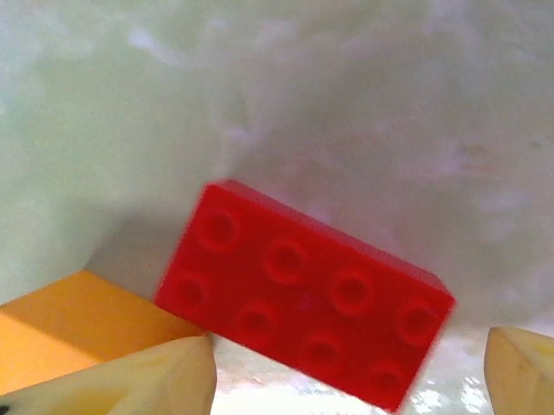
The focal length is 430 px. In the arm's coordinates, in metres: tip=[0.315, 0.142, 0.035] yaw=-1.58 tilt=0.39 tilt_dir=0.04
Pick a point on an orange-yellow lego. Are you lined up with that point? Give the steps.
Orange-yellow lego: at (83, 321)
Where the gripper would land: (349, 344)
Offset right in the image ~ -0.061 m
Offset up in the image ~ 0.006 m
Image right, in the arm's axes = (cos(yaw), sin(yaw)) = (cos(-1.58), sin(-1.58)) = (-0.009, -1.000)
Image up, in the arm's axes = (-sin(yaw), cos(yaw)) = (1.000, -0.009)
Move = offset right * image right + offset up * image up = -0.061 * (-0.009, -1.000) + 0.006 * (1.000, -0.009) = (0.007, 0.061) m
Goal = tip + move = (0.315, 0.142) + (0.007, 0.061) = (0.322, 0.203) m
Length of the move = sqrt(0.007**2 + 0.061**2) = 0.061 m
Lined up (within 0.02 m)? 0.061 >= 0.02, so no
